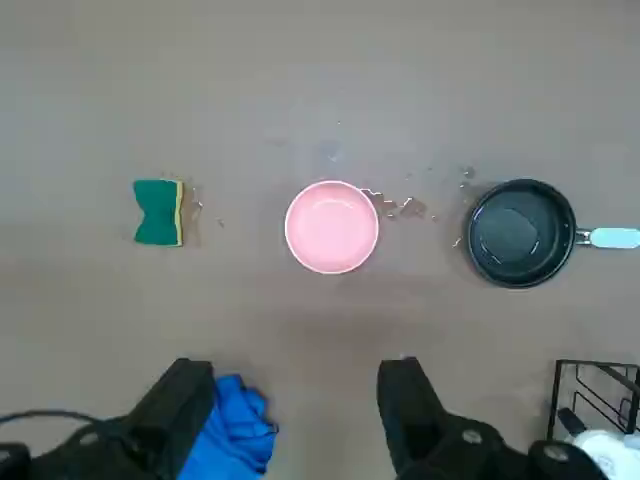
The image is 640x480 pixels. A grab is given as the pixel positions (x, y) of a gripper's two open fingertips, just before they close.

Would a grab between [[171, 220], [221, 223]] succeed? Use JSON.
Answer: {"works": false, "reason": "finger_hits_object"}

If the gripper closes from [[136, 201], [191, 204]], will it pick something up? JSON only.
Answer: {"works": true}

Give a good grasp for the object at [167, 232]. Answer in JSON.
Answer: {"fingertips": [[139, 210], [189, 213]]}

